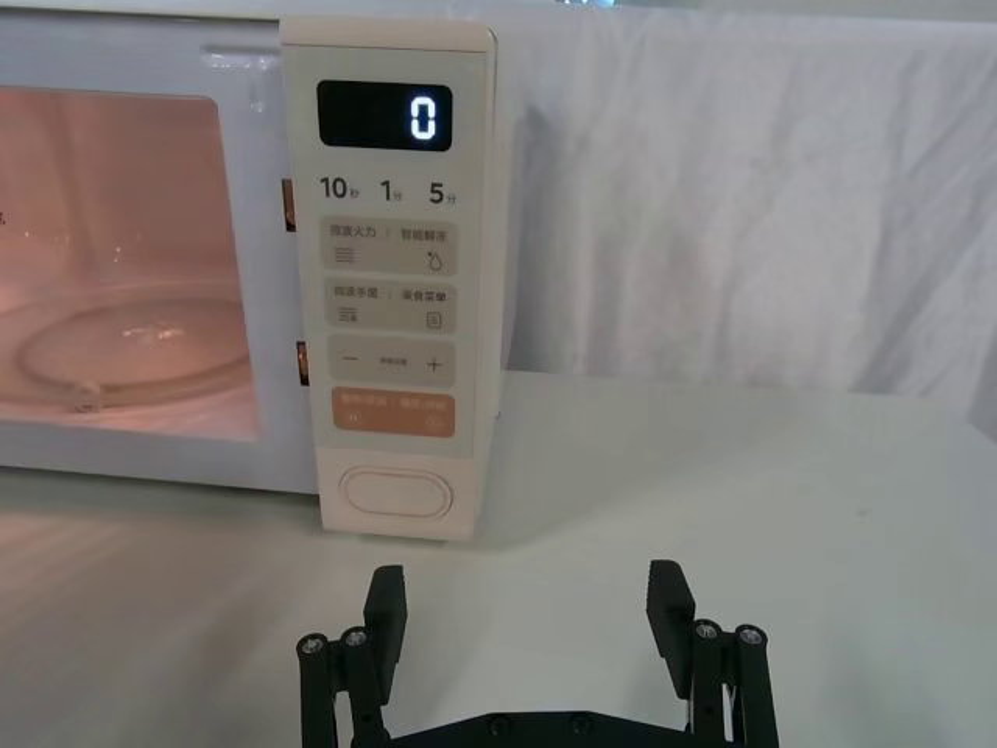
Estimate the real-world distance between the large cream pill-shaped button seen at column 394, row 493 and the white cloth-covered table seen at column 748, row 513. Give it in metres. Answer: about 0.219 m
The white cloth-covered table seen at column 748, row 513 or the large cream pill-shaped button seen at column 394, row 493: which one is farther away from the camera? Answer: the white cloth-covered table
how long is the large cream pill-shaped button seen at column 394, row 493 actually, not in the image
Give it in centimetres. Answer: about 5.8 cm
